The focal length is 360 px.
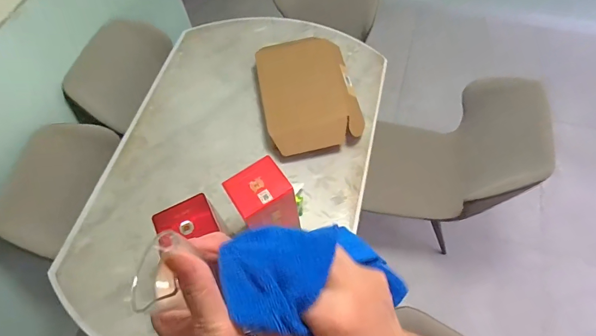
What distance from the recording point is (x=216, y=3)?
242.9 centimetres

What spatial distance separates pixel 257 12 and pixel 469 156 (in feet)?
5.933

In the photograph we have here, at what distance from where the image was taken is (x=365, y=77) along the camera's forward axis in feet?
4.009

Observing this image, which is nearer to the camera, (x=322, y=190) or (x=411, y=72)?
(x=322, y=190)

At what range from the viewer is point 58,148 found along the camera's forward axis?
43.98 inches

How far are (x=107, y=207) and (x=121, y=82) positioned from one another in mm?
436

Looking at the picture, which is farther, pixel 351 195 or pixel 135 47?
pixel 135 47

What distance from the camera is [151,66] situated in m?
1.282

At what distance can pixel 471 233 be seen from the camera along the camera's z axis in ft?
6.181

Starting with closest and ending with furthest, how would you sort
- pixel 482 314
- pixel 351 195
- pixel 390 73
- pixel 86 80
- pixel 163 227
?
pixel 163 227 < pixel 351 195 < pixel 86 80 < pixel 482 314 < pixel 390 73

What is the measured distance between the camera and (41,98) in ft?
4.121

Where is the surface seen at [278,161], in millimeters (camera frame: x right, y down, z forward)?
(-58, -19, 1068)

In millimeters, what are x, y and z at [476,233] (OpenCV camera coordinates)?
(935, 344, 1878)

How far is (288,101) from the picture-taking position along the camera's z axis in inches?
43.59

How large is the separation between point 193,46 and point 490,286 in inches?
74.54

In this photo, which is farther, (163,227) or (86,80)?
(86,80)

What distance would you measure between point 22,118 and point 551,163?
166.6cm

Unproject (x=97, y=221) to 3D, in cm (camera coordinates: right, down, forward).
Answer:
(-58.3, 15.5, 104.4)

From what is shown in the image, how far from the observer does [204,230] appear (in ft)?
2.444

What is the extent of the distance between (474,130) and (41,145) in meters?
1.374

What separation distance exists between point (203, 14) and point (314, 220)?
2004 millimetres

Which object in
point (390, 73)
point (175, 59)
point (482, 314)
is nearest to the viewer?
point (175, 59)

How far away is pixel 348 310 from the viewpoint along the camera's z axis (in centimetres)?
22.3
